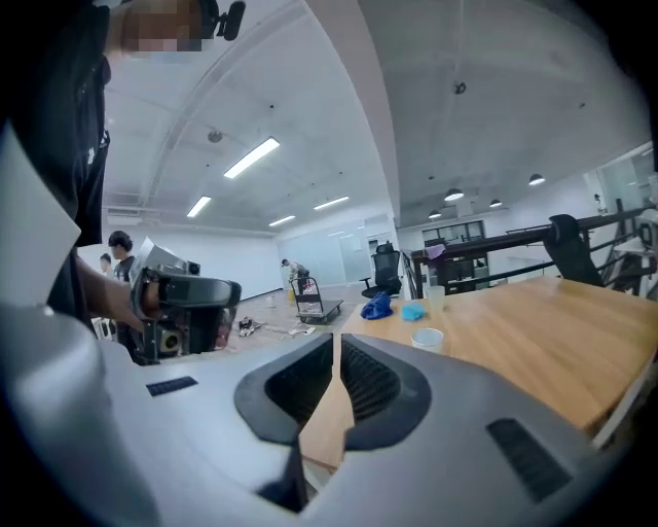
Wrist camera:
What is the depth value of the cup @ x=426, y=337 (m)? Number only.
0.32
Tell me if point x=470, y=237 is nearer to the camera than 8 m. Yes or no?
Yes.
Is point x=221, y=212 nearer to the point the photo was taken from than point x=312, y=218? Yes or no?
Yes.
